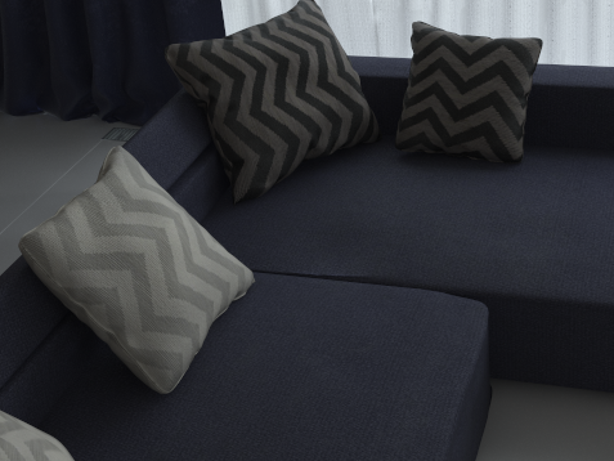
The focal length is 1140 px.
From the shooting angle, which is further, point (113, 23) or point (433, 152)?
point (113, 23)

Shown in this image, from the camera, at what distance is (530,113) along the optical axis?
3.46 meters

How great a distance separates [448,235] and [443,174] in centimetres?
35

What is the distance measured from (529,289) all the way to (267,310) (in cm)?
65

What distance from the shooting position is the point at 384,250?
301cm

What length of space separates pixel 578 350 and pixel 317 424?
77 centimetres

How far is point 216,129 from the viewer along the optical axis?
3291 mm

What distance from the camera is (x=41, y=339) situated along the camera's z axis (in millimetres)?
2570

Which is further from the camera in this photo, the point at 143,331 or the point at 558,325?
the point at 558,325

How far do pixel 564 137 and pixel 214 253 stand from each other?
4.15 ft

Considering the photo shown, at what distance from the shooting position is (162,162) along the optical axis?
313 cm

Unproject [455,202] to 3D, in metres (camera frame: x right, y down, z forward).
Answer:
(0.41, -0.08, 3.15)

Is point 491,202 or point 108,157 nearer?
point 108,157

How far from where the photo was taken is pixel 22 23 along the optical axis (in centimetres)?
460

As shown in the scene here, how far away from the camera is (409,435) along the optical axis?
2408mm

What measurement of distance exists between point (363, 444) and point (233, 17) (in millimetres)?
2408

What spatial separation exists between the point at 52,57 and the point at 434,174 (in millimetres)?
1967

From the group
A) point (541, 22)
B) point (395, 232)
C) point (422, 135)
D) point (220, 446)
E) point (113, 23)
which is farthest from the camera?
point (113, 23)

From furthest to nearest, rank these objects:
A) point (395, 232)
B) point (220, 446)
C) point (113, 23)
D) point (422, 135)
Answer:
point (113, 23) > point (422, 135) > point (395, 232) > point (220, 446)

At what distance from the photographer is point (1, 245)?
3889mm

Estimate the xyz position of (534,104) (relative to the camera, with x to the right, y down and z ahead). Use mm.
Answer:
(700, -384, 3444)

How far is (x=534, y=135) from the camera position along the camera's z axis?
3497 millimetres

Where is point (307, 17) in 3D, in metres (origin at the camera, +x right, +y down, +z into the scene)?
(0.00, -0.66, 3.48)
